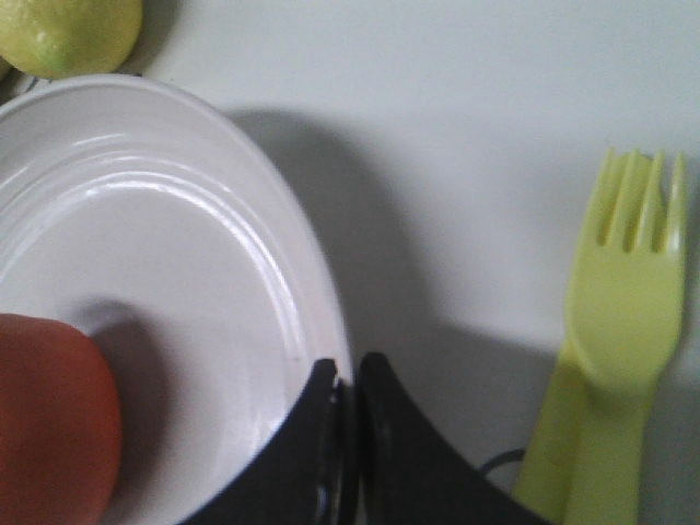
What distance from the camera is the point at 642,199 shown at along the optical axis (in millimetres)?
121

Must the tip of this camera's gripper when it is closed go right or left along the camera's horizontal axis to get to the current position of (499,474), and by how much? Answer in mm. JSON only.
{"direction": "right", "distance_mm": 32}

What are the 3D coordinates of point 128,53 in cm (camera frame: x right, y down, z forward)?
(-9.7, -8.5, 23.3)

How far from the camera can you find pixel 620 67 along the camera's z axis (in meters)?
0.137

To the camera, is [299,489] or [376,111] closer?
[299,489]

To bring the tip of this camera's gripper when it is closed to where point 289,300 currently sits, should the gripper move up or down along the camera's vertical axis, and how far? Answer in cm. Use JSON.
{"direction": "up", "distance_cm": 1.9}

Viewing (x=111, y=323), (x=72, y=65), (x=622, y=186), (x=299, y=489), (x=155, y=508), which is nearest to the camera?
(x=299, y=489)

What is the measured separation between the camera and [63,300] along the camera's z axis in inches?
6.96

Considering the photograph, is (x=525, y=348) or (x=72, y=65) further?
(x=72, y=65)

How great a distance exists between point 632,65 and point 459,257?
6.5cm

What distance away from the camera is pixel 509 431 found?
12.2cm

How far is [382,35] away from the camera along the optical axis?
0.573 ft

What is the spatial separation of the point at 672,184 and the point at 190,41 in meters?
0.179

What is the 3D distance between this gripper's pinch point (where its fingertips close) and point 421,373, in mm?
25

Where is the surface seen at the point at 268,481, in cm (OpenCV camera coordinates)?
(-1.1, 3.0, 7.1)

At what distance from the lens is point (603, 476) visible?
10.6 centimetres

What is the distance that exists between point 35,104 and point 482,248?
0.447 feet

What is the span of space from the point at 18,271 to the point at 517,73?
174 millimetres

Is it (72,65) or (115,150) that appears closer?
(115,150)

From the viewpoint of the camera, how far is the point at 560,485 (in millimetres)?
108

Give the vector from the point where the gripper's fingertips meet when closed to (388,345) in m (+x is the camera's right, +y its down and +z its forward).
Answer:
(0.009, -0.007, 0.025)

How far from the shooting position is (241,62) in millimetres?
198

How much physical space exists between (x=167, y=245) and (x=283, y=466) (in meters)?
0.101

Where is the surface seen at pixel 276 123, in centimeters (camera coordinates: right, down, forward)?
(-2.6, -4.3, 18.2)

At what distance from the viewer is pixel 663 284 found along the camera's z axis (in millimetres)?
112

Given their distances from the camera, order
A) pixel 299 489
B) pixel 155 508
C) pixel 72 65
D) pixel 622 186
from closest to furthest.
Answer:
1. pixel 299 489
2. pixel 622 186
3. pixel 155 508
4. pixel 72 65

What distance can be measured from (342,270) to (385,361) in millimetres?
46
